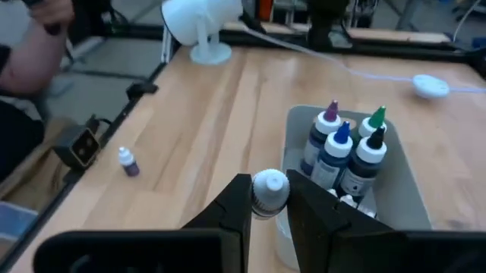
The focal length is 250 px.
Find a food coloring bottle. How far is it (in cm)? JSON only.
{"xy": [269, 191], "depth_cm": 8.8}
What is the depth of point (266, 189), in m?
0.09
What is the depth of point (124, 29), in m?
0.68
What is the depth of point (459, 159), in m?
0.38
